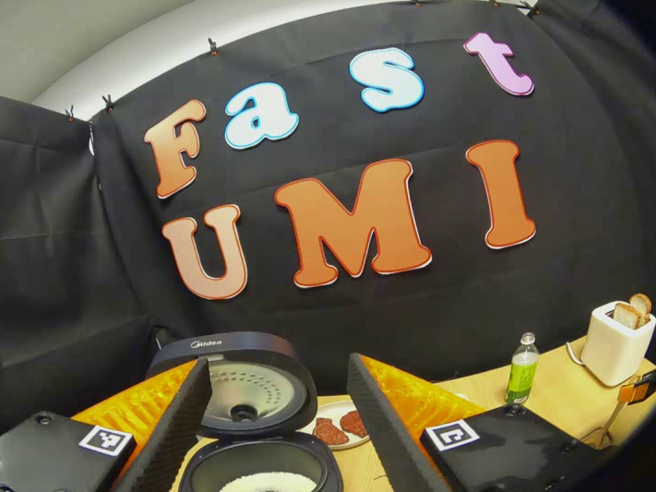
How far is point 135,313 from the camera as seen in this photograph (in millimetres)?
908

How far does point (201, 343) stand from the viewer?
310 mm

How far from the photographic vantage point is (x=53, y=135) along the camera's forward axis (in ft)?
2.26

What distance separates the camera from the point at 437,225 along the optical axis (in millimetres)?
672

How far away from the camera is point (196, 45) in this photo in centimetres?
88.7

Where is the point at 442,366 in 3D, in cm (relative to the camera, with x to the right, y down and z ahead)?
(31.7, 35.7, 68.1)

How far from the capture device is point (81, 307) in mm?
679

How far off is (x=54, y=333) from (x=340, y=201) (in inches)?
36.64

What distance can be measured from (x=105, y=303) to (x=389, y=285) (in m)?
0.92

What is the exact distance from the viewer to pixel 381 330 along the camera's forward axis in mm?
732

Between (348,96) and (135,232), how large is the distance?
0.92m

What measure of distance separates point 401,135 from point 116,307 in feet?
3.63

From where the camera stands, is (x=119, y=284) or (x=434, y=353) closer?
(x=434, y=353)

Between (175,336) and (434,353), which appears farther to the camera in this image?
(175,336)

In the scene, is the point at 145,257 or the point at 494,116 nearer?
the point at 494,116

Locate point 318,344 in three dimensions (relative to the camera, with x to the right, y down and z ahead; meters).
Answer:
(-0.017, 0.315, 0.789)

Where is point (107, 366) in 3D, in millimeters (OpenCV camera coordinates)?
(-686, 467, 682)

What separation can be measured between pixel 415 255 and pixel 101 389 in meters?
1.03

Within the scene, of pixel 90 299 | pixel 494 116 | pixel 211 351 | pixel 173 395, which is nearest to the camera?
pixel 173 395

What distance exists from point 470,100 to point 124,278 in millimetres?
1329

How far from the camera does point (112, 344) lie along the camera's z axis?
2.430ft

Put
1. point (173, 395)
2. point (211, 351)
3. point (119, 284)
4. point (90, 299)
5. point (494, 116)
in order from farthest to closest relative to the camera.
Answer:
point (119, 284) > point (90, 299) > point (494, 116) > point (211, 351) > point (173, 395)

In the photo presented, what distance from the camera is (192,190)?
85.5 cm
